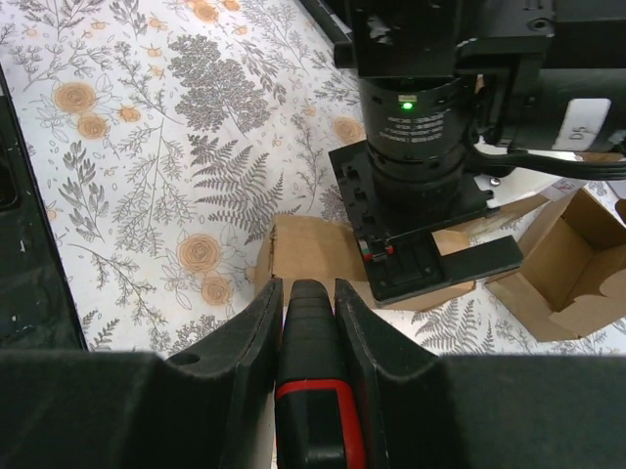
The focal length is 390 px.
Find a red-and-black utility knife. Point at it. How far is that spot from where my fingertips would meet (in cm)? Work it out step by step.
Where the fingertips would meet: pixel (309, 288), depth ≈ 14.9 cm
Red-and-black utility knife: pixel (318, 429), depth ≈ 7.6 cm
Ahead = object depth - fingertip depth = 7.6 - 14.9 = -7.3 cm
Right of the fingertips ≈ 0.2 cm
Down from the fingertips ≈ 1.9 cm
Total distance = √(ahead² + right² + down²) = √((-7.3)² + 0.2² + 1.9²) = 7.5 cm
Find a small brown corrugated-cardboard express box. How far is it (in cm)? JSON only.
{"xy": [303, 246], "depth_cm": 29.8}
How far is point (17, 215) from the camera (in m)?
0.347
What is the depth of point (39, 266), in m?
0.336
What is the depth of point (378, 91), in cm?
17.0
